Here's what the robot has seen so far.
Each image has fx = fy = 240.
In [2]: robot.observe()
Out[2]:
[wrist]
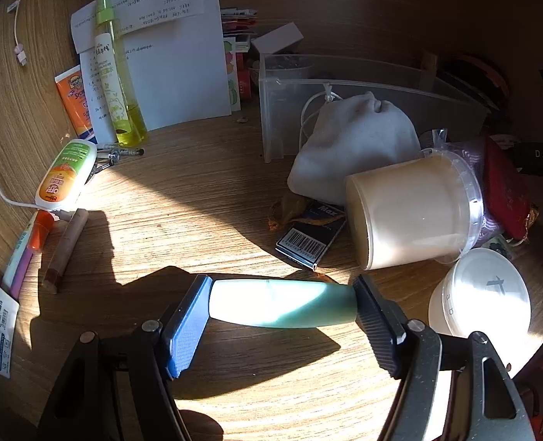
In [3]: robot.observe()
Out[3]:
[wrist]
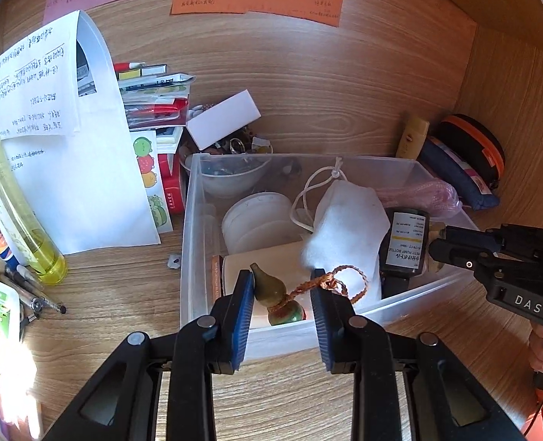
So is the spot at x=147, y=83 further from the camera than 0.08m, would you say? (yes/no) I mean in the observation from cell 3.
Yes.
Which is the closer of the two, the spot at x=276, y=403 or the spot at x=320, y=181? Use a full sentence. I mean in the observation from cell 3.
Comparing how far the spot at x=276, y=403 and the spot at x=320, y=181 are from the camera, the nearer is the spot at x=276, y=403.
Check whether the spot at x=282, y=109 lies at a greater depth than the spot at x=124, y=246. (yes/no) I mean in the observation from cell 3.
Yes.
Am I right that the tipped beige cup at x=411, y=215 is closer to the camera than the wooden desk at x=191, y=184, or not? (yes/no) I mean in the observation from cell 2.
Yes.
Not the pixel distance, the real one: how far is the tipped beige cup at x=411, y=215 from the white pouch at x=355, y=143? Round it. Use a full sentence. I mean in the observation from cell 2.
Between the tipped beige cup at x=411, y=215 and the white pouch at x=355, y=143, the distance is 0.06m.
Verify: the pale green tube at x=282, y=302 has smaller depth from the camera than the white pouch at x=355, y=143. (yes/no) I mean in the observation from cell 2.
Yes.
